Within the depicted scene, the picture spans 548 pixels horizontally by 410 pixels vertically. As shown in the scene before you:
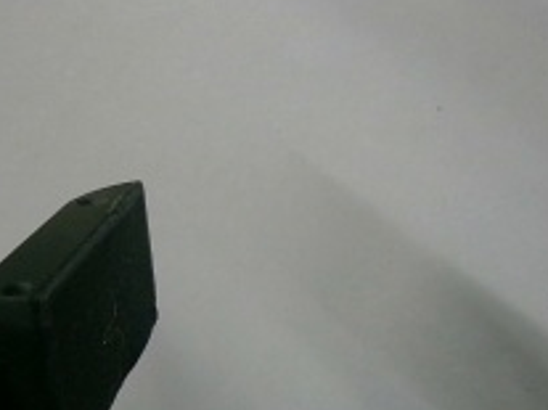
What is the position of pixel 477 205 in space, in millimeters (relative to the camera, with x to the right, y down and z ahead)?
(52, 0, 142)

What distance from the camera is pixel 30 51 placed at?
0.227 meters

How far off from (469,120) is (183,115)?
8.8cm

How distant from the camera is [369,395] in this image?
0.128 metres

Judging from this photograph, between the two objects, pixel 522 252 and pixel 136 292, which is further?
pixel 522 252

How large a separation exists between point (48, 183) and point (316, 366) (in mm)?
109

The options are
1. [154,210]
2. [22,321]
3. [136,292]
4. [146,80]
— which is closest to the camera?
[22,321]

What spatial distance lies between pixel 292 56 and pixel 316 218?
0.060 metres

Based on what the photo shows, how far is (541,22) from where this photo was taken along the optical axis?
0.538 ft

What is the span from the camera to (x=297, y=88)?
179 mm

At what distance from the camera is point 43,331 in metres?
0.069

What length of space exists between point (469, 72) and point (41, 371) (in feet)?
0.452

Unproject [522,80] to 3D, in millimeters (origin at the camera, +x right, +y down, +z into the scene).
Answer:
(69, -35, 156)

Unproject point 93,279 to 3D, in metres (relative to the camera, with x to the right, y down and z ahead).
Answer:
(-0.024, 0.010, 0.081)

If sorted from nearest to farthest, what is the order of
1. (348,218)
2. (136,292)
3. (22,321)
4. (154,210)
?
(22,321), (136,292), (348,218), (154,210)

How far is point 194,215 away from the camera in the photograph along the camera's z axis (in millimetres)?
167

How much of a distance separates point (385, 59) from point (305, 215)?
5.6 centimetres

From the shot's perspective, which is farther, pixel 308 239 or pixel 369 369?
pixel 308 239

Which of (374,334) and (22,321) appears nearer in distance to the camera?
(22,321)

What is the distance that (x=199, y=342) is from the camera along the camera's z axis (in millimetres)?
147

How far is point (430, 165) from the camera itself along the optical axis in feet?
0.498

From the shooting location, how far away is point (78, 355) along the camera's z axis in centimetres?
7.6

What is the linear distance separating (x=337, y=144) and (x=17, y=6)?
0.159 metres
